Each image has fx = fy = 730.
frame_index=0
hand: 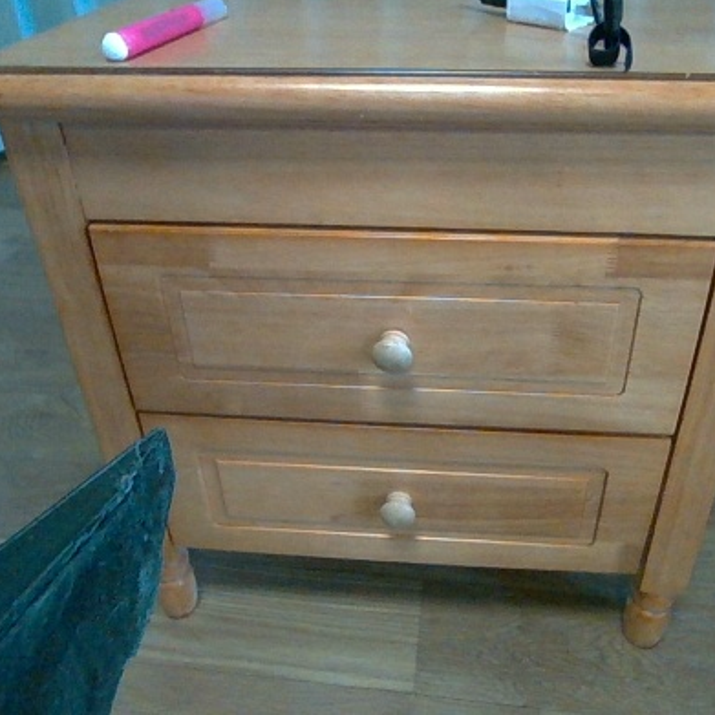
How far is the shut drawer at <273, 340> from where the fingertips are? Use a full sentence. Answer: The separation between the fingertips and the shut drawer at <273, 340> measures 15.0 in.
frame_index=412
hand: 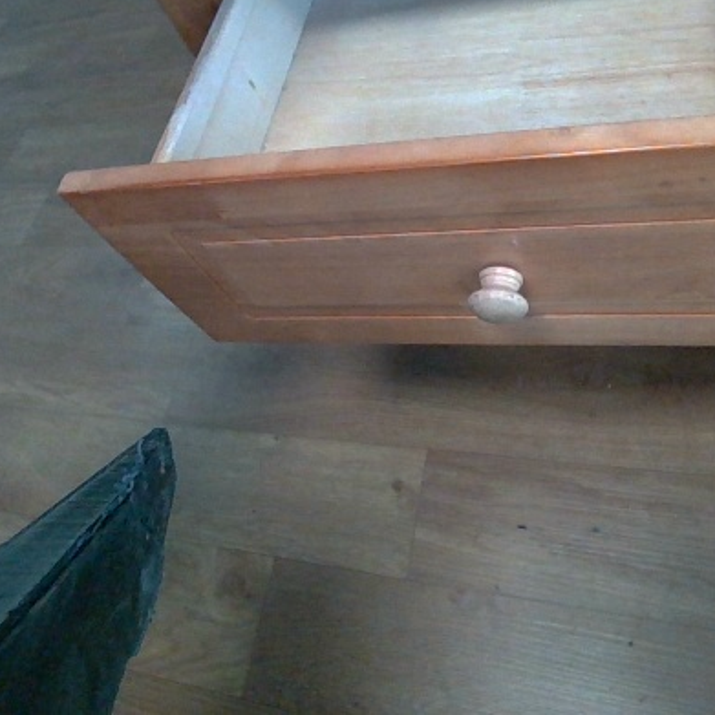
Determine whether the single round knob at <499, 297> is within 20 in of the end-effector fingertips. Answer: yes
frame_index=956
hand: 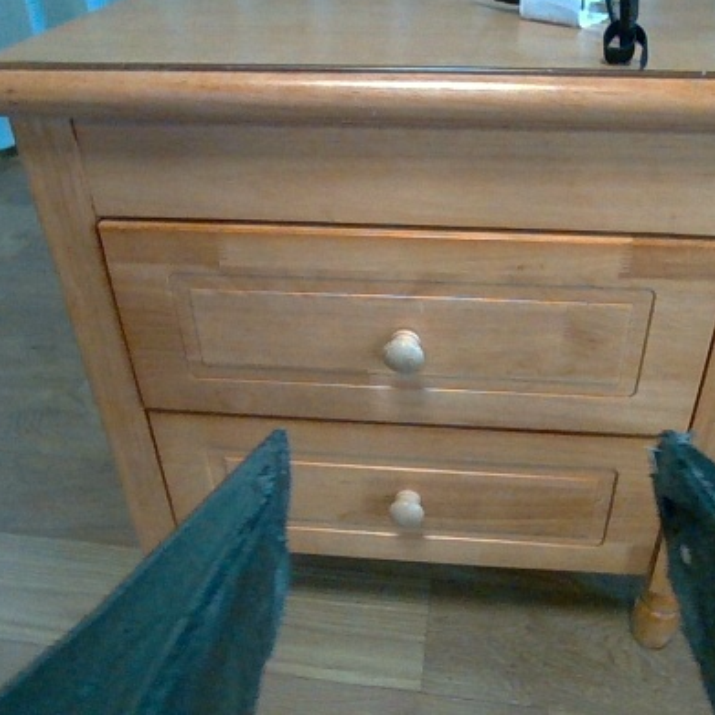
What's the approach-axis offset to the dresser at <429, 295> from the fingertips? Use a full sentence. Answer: Along the tool axis, the dresser at <429, 295> sits beyond the tool tip by 11.9 in.
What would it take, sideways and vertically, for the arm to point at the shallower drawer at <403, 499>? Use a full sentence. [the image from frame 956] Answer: The horizontal and vertical correction to target the shallower drawer at <403, 499> is 0.3 in left and 13.0 in down.
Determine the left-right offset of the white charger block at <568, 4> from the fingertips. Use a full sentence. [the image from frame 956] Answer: The left/right displacement of the white charger block at <568, 4> relative to the tool tip is 3.8 in right.
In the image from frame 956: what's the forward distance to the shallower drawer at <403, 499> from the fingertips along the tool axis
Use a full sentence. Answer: The gripper's remaining advance to be level with the shallower drawer at <403, 499> is 11.9 in.
